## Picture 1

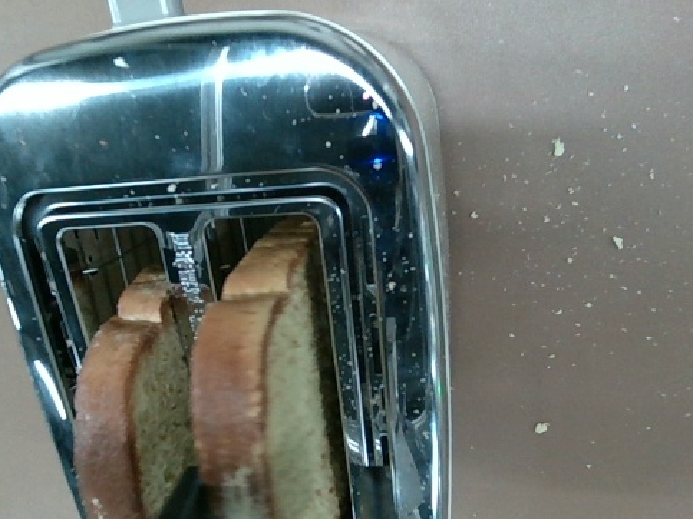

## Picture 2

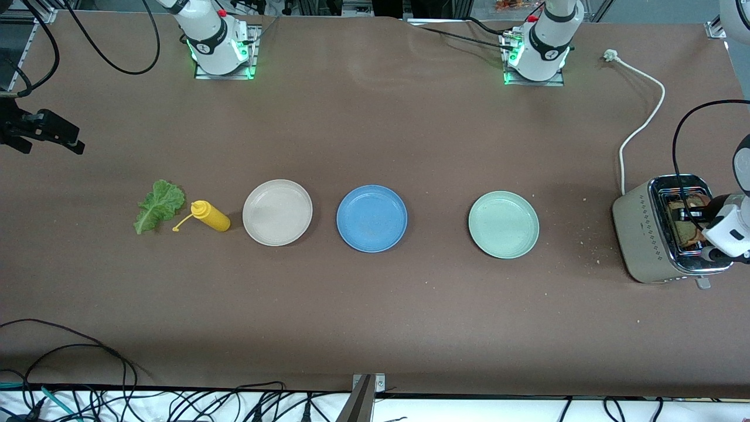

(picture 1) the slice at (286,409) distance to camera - 14.8 centimeters
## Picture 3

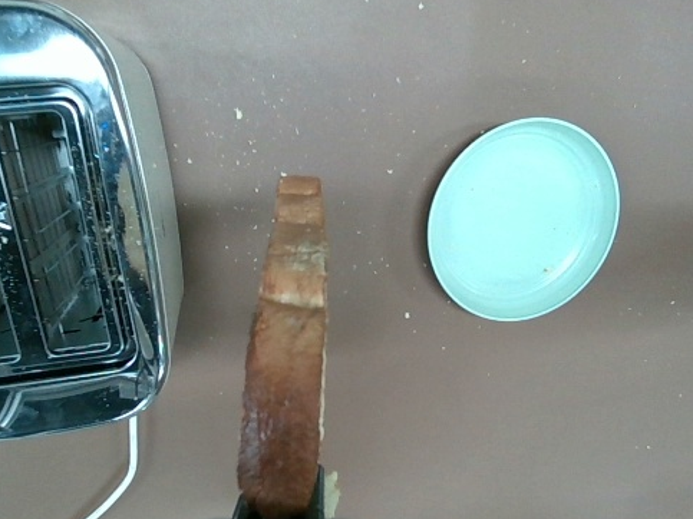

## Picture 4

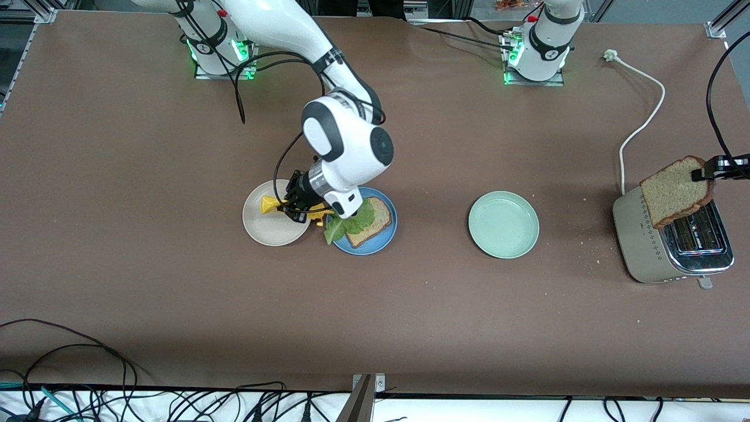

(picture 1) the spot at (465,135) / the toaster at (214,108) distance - 20.1 centimeters
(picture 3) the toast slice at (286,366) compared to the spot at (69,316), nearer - the toast slice at (286,366)
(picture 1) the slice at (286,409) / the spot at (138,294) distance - 6.5 centimeters
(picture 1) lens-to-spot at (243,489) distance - 13.6 centimeters
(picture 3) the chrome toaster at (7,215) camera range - 29.1 centimeters
